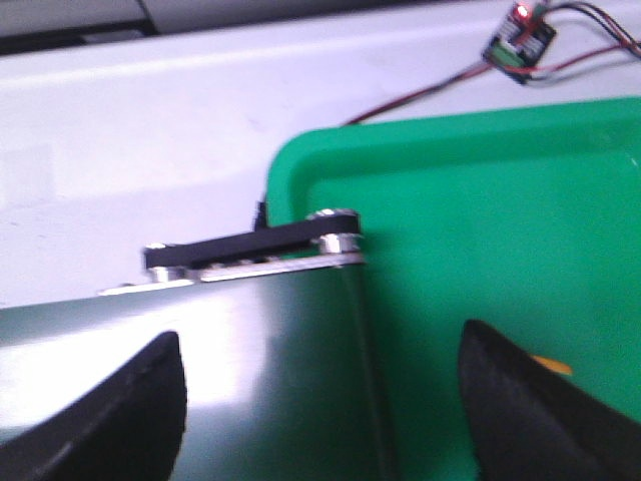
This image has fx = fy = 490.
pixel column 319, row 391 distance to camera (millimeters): 217
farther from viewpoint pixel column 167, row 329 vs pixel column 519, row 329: pixel column 519, row 329
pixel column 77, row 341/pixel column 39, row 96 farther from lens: pixel column 39, row 96
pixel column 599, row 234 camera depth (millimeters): 306
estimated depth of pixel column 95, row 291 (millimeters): 286
